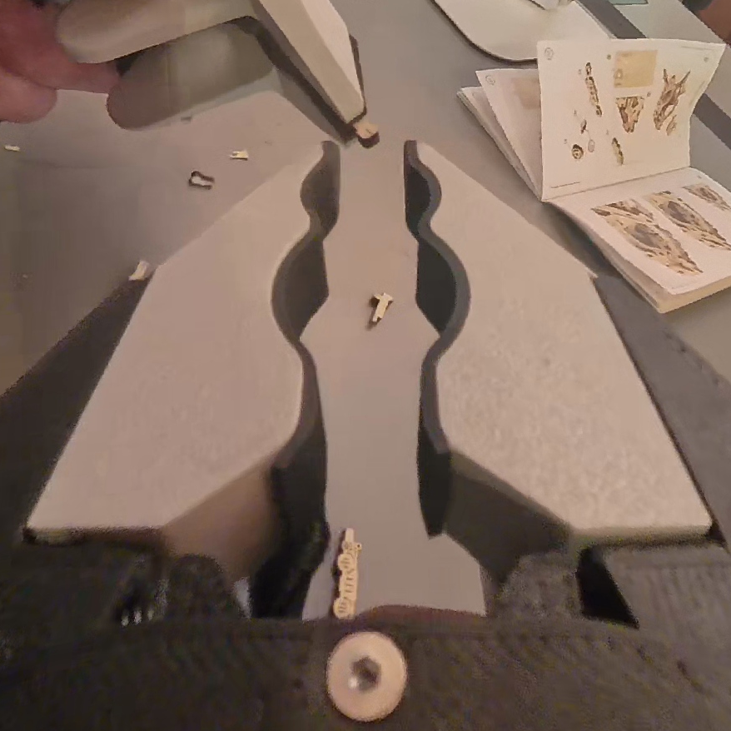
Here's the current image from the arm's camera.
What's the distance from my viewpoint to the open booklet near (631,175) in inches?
16.0 in

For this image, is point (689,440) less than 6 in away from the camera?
yes

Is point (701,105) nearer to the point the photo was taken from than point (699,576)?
no

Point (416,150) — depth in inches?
4.9 in

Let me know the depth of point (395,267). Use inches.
11.7 in

